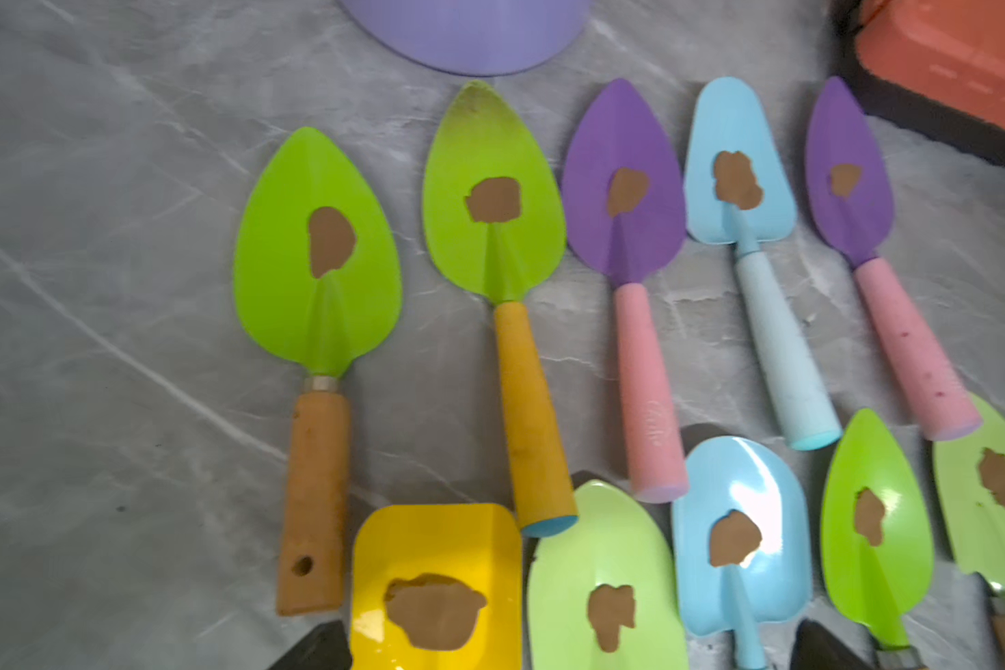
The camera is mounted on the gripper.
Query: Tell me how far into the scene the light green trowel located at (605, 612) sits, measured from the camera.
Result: 21.3 cm.
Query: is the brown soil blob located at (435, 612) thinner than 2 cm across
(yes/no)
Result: No.
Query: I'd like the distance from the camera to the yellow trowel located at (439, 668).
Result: 19.3 cm.
